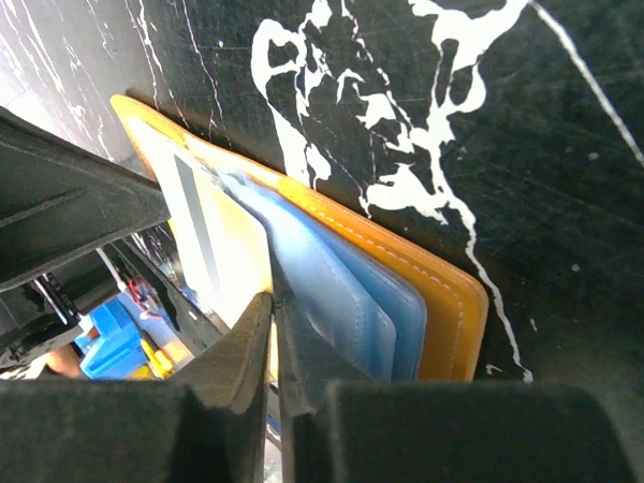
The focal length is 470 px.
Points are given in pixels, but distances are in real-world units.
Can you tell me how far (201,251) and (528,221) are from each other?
0.441ft

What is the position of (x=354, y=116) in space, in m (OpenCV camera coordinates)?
(0.006, -0.023, 0.088)

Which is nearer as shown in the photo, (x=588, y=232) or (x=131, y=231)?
(x=588, y=232)

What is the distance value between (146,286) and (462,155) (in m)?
0.396

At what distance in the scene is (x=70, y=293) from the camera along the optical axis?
1.341 feet

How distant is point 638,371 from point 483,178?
0.037m

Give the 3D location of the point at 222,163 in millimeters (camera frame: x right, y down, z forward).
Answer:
(-29, -23, 133)

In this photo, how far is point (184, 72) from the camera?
12.7 centimetres

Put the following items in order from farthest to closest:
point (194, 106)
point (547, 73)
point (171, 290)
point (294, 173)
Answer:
1. point (171, 290)
2. point (194, 106)
3. point (294, 173)
4. point (547, 73)

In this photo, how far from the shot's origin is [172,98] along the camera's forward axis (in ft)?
0.467

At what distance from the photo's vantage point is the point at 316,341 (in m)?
0.099

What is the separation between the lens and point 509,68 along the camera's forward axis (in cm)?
6.2

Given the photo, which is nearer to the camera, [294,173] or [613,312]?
[613,312]

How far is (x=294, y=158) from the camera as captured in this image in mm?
111

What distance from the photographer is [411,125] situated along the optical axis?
79 mm

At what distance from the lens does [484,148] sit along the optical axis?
2.81 inches

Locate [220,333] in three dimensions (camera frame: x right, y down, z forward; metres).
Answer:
(-0.072, 0.064, 0.321)

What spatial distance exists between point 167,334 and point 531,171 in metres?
0.538

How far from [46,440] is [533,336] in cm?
8.1

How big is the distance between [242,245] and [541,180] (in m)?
0.092

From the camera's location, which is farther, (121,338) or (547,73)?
(121,338)

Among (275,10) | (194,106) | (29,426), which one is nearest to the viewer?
(29,426)

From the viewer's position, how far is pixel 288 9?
3.30 inches
